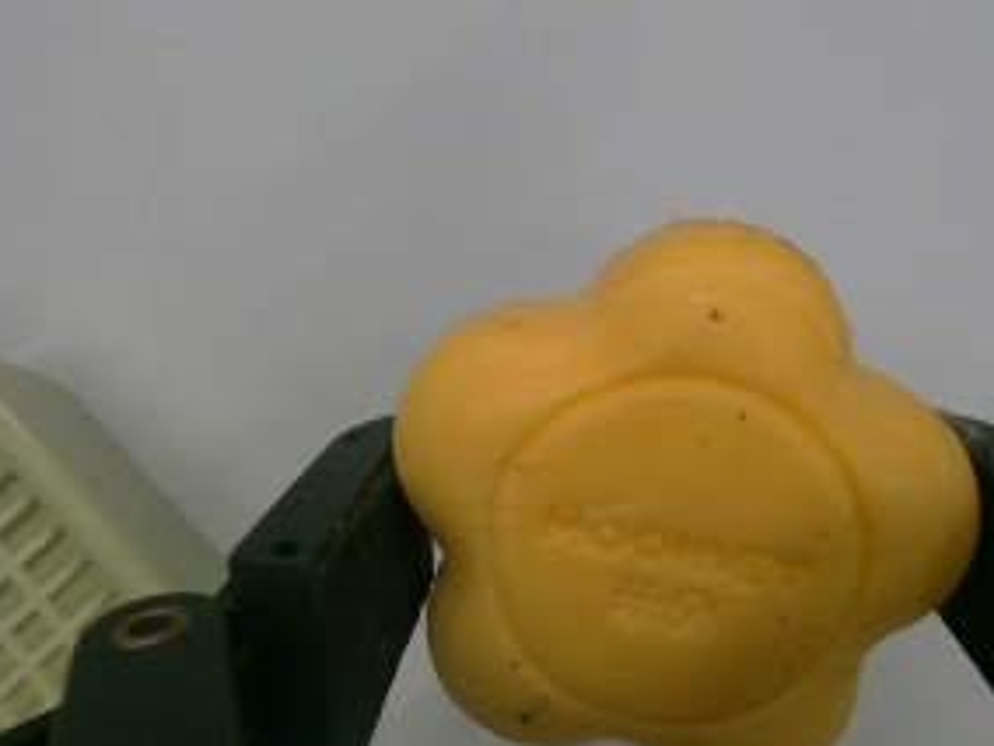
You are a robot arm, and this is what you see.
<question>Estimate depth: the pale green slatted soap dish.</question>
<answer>15.6 centimetres.</answer>
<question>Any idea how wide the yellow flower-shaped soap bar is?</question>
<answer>5.3 centimetres.</answer>
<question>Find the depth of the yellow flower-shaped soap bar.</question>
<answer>6.9 centimetres.</answer>
